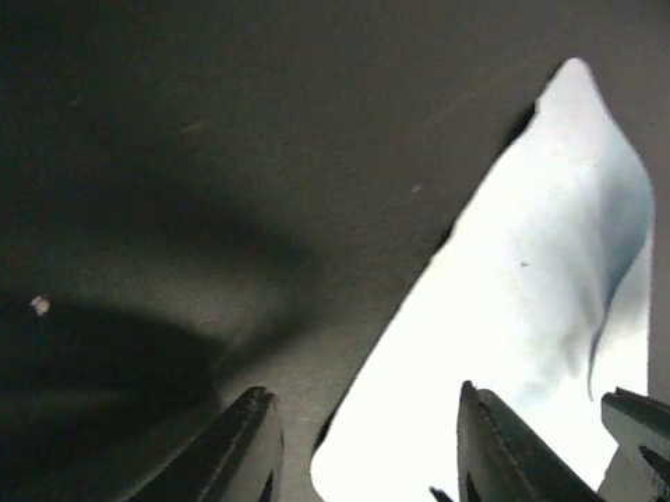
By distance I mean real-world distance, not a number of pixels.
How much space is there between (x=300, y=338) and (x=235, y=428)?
0.120 feet

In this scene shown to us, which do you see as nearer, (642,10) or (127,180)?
(127,180)

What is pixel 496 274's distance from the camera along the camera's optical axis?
147mm

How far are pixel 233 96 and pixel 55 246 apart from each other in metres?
0.038

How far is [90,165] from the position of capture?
0.276 feet

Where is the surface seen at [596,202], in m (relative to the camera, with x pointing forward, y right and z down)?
(0.174, 0.086, -0.016)

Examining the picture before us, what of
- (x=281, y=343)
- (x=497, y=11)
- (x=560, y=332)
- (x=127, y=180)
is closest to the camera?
(x=127, y=180)

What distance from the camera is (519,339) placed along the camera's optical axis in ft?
0.518

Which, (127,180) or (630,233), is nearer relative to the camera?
(127,180)

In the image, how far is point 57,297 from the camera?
0.277ft

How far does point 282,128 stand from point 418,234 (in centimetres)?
4.3

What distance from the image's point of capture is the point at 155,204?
91 millimetres

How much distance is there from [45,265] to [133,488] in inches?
1.61

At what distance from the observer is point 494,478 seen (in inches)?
2.73

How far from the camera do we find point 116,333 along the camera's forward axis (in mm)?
90

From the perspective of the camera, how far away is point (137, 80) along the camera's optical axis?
0.086m

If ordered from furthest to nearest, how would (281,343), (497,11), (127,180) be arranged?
(497,11), (281,343), (127,180)

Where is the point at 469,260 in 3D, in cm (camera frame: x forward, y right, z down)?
(14.0, 3.5, 0.2)

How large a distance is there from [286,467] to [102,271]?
56 mm

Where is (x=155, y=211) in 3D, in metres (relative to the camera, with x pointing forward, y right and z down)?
(0.091, -0.029, -0.007)

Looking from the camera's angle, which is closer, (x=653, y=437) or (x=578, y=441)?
(x=653, y=437)

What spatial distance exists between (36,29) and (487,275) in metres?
0.113

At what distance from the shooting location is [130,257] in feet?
0.295
